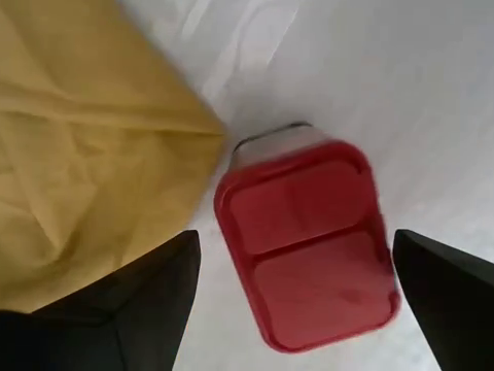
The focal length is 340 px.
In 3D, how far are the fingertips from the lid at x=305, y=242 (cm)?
0.5
